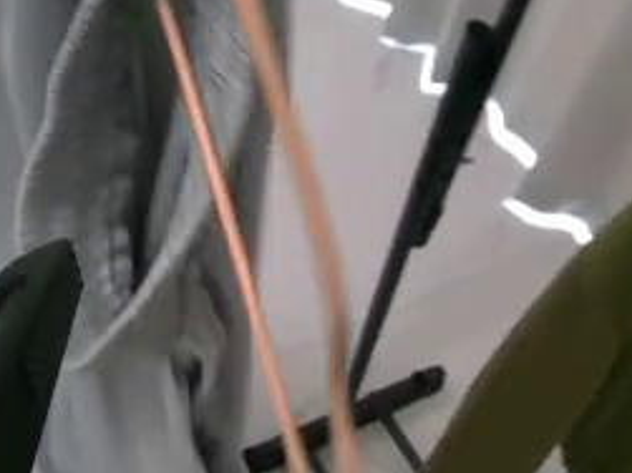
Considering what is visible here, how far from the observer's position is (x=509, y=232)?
1590 millimetres

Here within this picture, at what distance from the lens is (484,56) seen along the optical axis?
0.729 metres

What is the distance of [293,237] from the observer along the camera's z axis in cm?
150.3

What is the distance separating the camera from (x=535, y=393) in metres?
0.549

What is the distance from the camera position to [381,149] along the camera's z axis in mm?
1679

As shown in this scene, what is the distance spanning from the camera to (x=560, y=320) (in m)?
0.507

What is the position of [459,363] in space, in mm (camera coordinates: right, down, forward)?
(246, 218, 1384)

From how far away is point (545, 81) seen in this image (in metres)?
1.542

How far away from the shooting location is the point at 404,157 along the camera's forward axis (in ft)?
5.495

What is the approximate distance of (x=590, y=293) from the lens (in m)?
0.492

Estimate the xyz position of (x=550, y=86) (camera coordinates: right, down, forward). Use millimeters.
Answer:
(440, -282, 1540)
